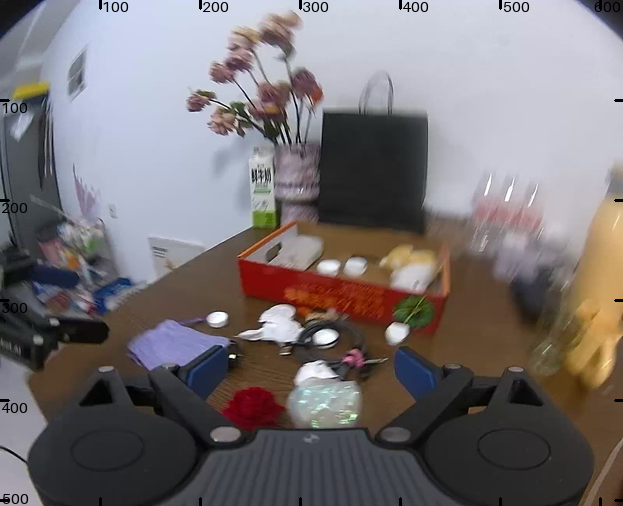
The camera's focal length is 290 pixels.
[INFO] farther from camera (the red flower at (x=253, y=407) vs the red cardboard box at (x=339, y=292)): red cardboard box
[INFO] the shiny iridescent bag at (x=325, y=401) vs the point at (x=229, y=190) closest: shiny iridescent bag at (x=325, y=401)
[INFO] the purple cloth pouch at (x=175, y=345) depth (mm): 372
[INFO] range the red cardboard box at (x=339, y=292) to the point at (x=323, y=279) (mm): 29
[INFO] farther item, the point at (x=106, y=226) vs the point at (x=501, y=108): point at (x=106, y=226)
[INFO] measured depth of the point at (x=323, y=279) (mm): 413
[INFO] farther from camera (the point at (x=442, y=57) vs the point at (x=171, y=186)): point at (x=171, y=186)
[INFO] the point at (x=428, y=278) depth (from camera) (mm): 469
